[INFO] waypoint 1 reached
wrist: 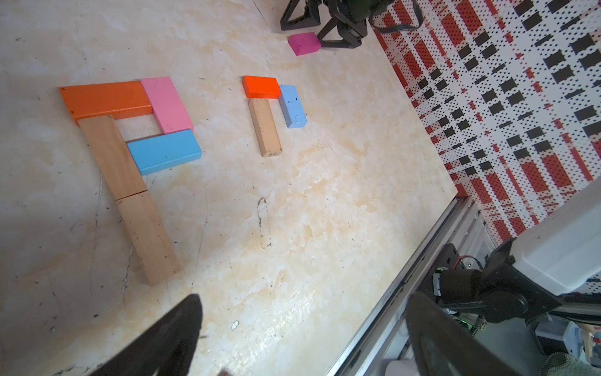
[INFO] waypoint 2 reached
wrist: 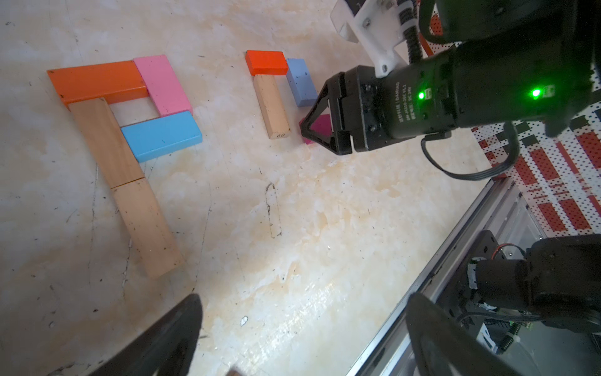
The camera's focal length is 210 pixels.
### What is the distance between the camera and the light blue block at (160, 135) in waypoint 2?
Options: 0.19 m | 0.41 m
0.19 m

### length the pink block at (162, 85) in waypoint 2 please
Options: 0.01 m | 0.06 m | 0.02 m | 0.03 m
0.06 m

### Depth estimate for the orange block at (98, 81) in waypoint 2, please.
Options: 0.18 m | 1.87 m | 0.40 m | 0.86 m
0.18 m

